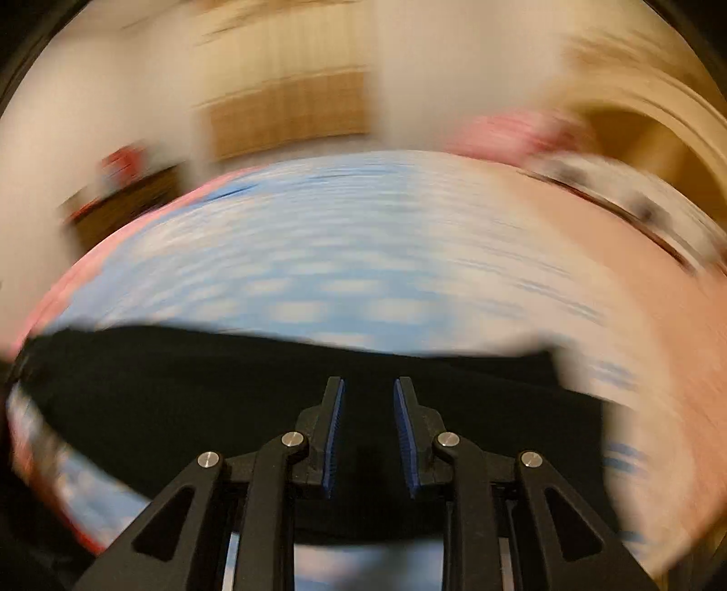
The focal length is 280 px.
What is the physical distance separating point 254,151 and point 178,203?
1717mm

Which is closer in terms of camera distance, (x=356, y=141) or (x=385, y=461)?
(x=385, y=461)

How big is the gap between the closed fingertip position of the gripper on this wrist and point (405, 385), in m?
0.021

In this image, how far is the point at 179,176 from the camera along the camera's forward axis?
2.162m

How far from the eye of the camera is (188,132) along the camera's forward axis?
6.494 feet

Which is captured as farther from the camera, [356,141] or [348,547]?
[356,141]

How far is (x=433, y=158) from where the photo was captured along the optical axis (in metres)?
0.994

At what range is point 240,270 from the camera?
325 mm

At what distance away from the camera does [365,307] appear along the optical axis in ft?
0.794

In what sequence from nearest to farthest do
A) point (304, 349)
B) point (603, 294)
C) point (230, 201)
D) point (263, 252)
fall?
1. point (304, 349)
2. point (603, 294)
3. point (263, 252)
4. point (230, 201)

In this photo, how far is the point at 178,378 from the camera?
7.23 inches

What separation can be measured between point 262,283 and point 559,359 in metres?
0.296

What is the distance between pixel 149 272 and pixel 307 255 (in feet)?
1.030

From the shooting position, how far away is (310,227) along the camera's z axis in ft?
1.367

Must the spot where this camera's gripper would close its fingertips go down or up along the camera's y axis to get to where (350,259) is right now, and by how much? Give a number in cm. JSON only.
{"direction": "up", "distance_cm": 9.7}

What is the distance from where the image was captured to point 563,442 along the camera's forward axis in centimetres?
11.8

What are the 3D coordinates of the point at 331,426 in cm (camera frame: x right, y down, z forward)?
(-1.2, 3.9, 8.9)

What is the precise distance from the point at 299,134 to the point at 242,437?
100.41 inches

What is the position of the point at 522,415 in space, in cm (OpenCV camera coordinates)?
(9.2, 6.1, 13.8)

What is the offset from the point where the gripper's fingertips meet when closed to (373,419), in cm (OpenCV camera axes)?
(0.3, 2.4, 2.0)

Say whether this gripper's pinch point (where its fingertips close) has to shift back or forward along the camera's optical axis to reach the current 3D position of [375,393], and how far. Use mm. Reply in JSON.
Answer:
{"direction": "forward", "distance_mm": 33}

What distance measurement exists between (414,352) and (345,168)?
878 millimetres

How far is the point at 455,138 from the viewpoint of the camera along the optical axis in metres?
1.190

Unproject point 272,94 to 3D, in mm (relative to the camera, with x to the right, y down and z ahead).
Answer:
(-820, -1899, 1785)

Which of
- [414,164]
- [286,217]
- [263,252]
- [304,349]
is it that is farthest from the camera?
[414,164]

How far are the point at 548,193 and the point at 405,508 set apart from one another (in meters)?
0.729

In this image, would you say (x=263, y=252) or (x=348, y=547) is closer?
(x=348, y=547)
